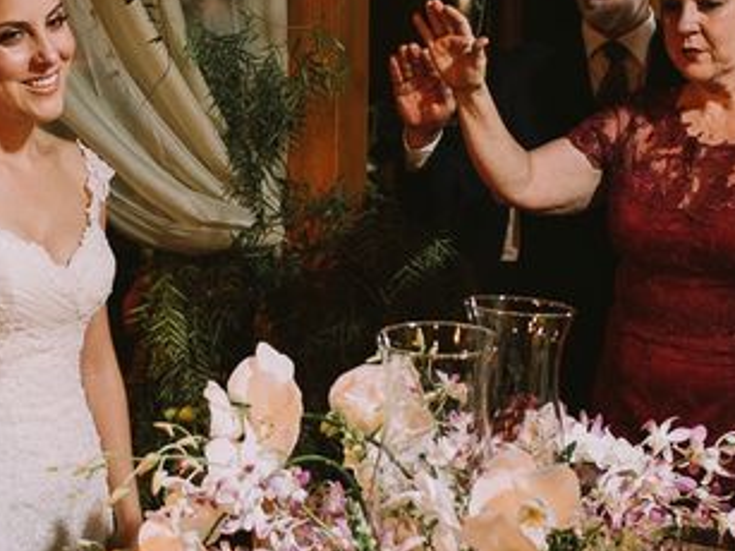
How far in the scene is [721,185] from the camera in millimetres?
2913

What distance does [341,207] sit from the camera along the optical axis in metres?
3.23

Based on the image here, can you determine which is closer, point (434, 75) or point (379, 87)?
point (434, 75)

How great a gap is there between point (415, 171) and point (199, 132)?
517mm

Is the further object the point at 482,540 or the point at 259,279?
the point at 259,279

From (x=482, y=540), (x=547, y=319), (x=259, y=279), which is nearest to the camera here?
(x=482, y=540)

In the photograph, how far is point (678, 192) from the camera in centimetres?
295

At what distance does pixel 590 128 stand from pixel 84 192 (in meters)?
1.14

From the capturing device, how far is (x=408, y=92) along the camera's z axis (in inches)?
119

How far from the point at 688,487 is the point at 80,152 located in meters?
1.28

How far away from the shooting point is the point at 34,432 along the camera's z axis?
92.3 inches

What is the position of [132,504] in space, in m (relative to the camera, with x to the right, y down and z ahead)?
(-0.40, 0.39, 2.43)

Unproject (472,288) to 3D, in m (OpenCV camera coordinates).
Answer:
(0.24, 0.03, 3.33)

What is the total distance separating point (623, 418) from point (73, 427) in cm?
121

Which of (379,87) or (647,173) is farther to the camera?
(379,87)

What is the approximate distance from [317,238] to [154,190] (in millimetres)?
421

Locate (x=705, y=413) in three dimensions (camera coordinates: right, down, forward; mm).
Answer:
(666, 272, 2958)

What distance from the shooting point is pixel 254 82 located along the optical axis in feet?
10.3

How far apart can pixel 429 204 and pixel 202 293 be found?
1.88ft

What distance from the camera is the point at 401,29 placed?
6.09 m

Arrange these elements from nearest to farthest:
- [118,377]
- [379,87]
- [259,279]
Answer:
[118,377] → [259,279] → [379,87]

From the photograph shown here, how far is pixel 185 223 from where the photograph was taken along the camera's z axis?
3.07 metres

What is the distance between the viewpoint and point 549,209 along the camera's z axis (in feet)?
10.1
